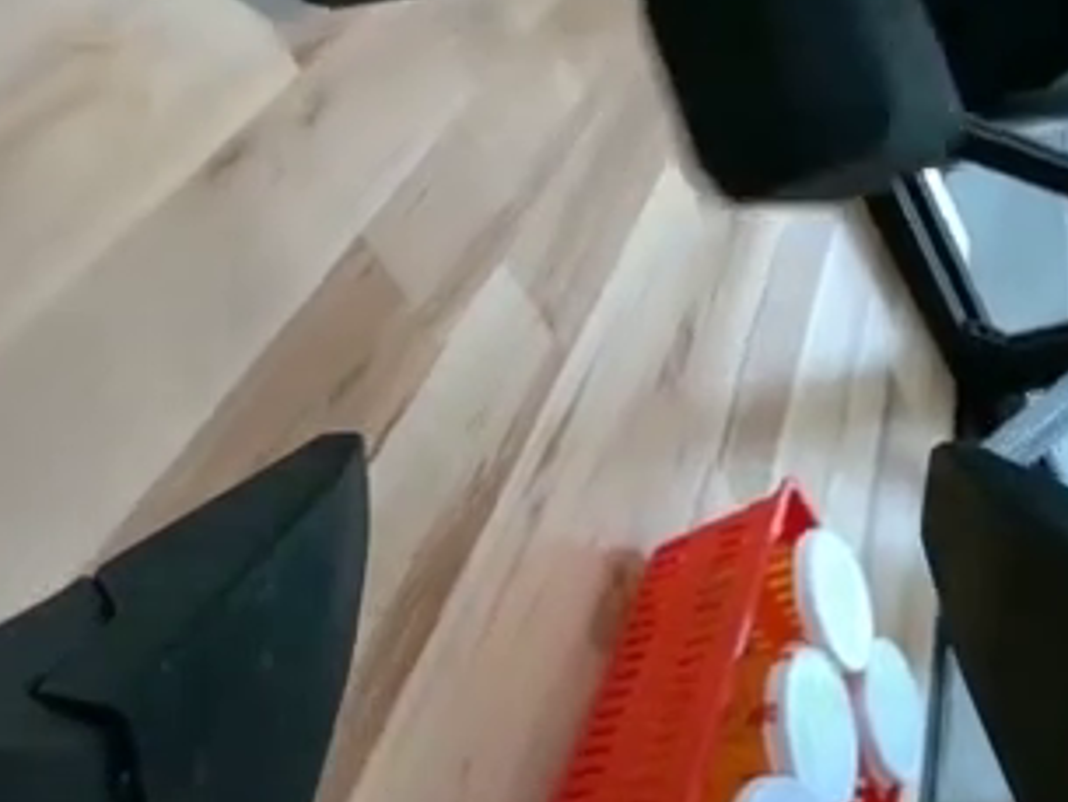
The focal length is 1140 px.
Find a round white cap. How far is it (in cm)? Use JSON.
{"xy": [828, 572], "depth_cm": 35.2}
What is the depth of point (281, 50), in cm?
31.6
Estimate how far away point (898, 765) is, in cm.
36.0
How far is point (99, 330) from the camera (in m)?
0.246
